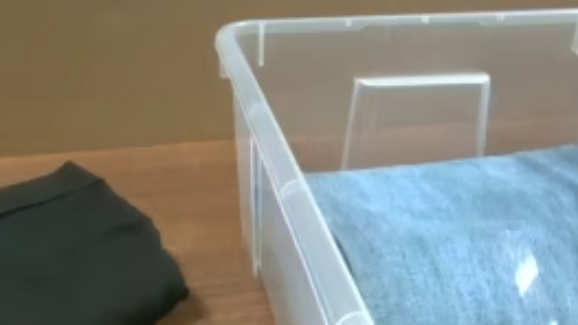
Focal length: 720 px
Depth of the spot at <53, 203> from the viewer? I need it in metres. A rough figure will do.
It's 0.43 m away.
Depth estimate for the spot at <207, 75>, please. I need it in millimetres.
It's about 608 mm away.
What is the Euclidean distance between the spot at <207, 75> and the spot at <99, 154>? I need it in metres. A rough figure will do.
Best guess: 0.11 m.
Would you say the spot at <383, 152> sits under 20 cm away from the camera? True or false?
false
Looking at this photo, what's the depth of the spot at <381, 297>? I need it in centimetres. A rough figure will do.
Roughly 34 cm.
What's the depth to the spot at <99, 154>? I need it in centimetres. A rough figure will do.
Roughly 60 cm from the viewpoint.
